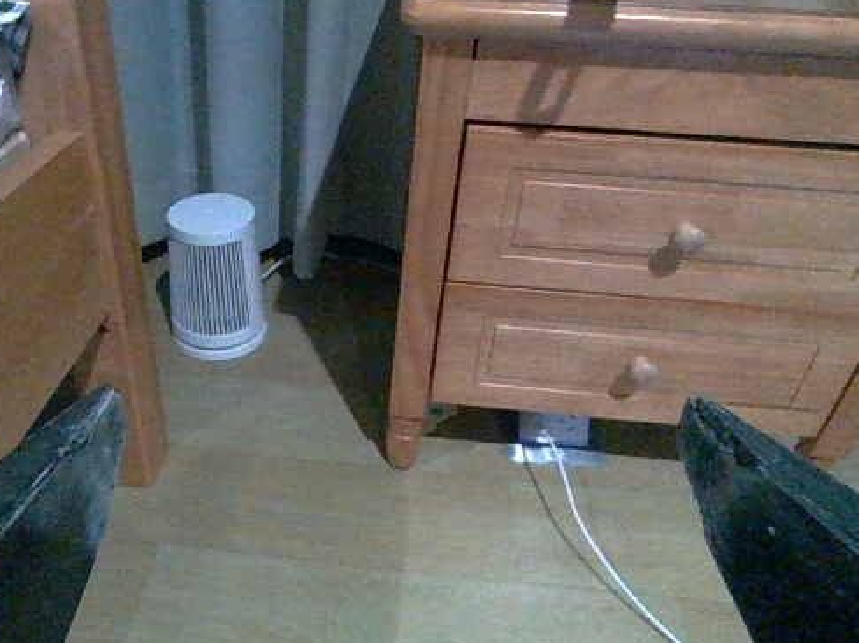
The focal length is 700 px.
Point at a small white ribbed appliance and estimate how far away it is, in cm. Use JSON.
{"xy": [211, 276], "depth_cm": 87.6}
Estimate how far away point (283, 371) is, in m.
0.907
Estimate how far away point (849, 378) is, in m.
0.614
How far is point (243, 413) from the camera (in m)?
0.839
